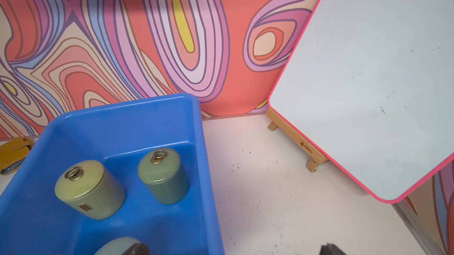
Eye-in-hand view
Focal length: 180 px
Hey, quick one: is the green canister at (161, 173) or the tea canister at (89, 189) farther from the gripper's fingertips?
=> The tea canister.
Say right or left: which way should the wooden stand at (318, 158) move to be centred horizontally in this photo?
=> Left.
